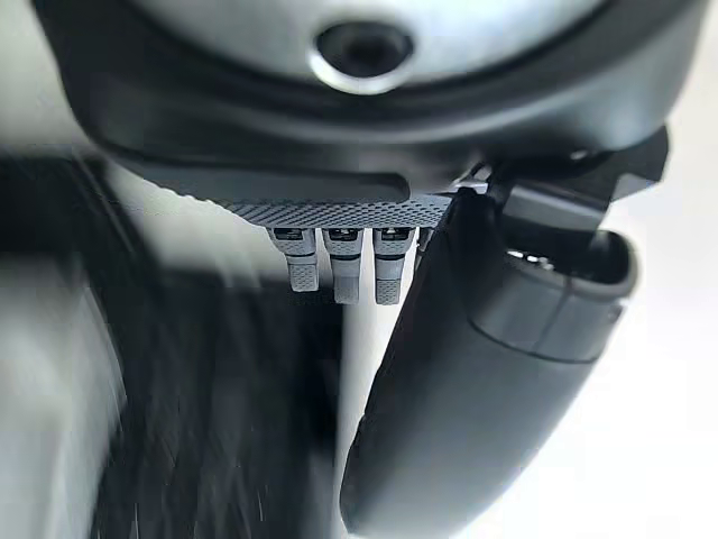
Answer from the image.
Q: How far is the spot at pixel (445, 421) from me, looking through this camera? Measure in millimeters.
A: 79mm.
Q: what is distance between the spot at pixel (537, 386) and the spot at pixel (47, 29)
Measure in millimeters.
A: 97mm.
Q: please estimate depth for the spot at pixel (449, 174)
Measure in millimeters.
A: 61mm.
Q: Quick one: depth of the spot at pixel (47, 29)? Measure in millimeters.
A: 43mm.
Q: What depth does the camera see the spot at pixel (537, 386) at? Measure in millimeters.
A: 69mm.
Q: Guess how far the spot at pixel (465, 48) is from the lens. Measure in millimeters.
A: 46mm.
Q: Tell me if the spot at pixel (441, 111) is nearer to the camera than 30mm.
A: No.
